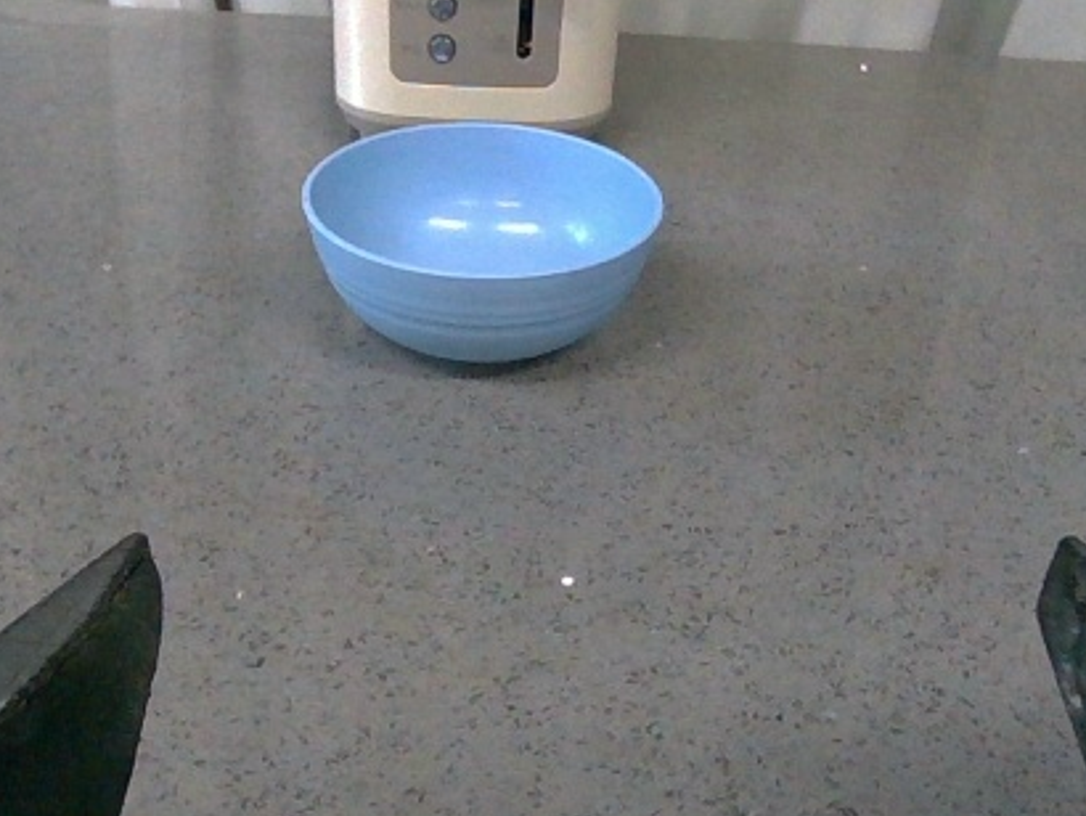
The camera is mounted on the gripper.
Along the viewing direction, how far away is the blue bowl?
Answer:
46 centimetres
Let's figure out how wide the blue bowl is.
Answer:
12 centimetres
